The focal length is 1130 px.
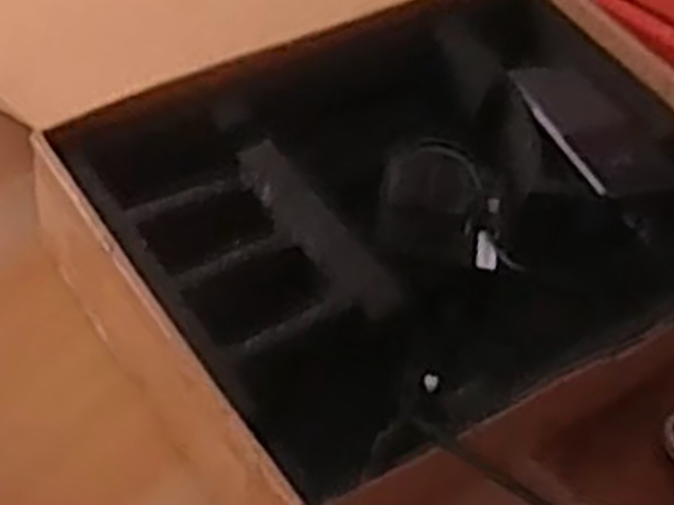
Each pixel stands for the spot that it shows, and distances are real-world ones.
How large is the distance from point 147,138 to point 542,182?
23.0 centimetres

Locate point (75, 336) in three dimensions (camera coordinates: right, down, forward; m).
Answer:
(-0.145, 0.047, 0.620)

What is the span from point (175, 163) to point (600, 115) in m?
0.259

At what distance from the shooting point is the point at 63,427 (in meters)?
0.586

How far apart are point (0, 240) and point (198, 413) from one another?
6.85 inches

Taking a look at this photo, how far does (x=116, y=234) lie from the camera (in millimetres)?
573

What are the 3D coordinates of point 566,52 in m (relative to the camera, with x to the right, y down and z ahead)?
(0.144, -0.126, 0.733)

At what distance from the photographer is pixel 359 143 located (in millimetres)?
677

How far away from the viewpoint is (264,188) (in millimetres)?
621

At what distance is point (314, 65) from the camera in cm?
67.9

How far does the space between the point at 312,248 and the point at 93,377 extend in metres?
0.139

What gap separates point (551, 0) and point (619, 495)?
0.320m

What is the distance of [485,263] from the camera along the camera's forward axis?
0.625 m

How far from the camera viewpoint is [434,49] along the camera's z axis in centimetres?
69.9

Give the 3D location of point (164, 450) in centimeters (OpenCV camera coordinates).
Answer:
(-8.9, 10.2, 57.9)

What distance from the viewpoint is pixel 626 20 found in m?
0.786

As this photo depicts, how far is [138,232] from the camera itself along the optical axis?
57.9 cm
